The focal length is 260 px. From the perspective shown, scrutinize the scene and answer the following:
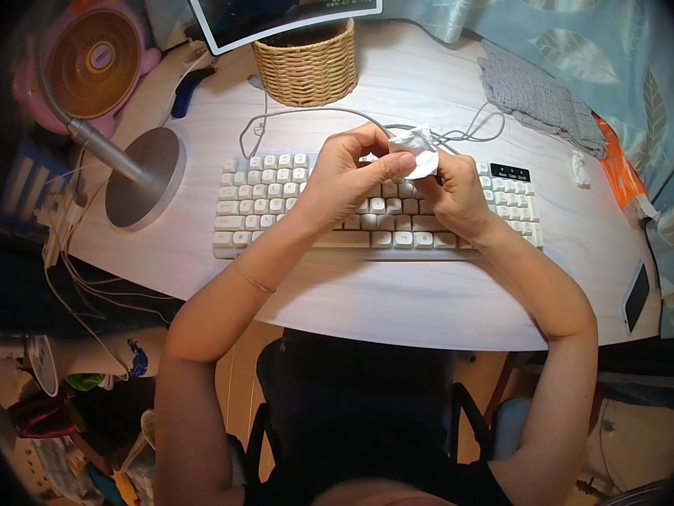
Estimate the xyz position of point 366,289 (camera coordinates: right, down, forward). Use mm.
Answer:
(32, 40, 279)

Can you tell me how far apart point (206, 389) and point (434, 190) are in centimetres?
30.8

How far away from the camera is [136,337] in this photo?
662mm

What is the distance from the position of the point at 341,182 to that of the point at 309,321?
0.156 metres

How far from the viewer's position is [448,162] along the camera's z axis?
0.198 meters

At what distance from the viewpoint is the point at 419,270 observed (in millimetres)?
279

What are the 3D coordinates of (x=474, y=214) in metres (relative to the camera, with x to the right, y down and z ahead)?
(0.130, -0.036, 0.218)

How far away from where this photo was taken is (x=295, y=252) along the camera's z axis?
220mm

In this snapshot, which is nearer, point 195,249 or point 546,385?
point 546,385

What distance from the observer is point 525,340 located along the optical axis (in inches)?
10.21

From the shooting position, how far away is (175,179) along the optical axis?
309 mm

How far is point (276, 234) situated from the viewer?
0.219 metres

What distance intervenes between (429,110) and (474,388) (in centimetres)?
105.1

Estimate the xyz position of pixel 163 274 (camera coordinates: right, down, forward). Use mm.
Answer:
(-236, 30, 293)

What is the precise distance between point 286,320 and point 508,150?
39.9 centimetres

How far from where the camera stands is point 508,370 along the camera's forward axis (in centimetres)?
95.0

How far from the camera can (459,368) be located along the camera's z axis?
808mm

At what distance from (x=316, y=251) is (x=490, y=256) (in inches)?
7.54

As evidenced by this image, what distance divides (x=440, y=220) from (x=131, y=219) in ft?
1.374

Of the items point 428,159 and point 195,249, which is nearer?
point 428,159
